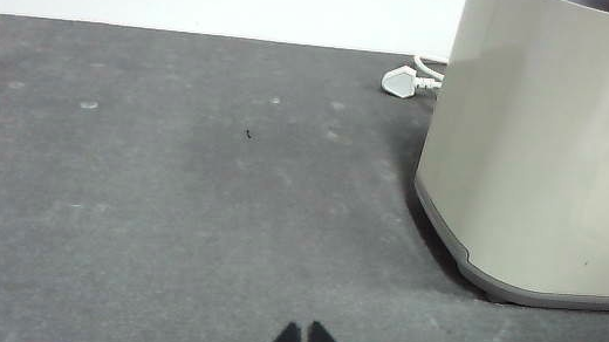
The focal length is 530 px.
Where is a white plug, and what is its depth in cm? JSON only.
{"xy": [402, 82], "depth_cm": 60.3}
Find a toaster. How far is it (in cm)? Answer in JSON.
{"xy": [542, 179], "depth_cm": 26.9}
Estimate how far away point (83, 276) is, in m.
0.30
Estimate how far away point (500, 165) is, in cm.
28.5
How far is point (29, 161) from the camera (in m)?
0.40
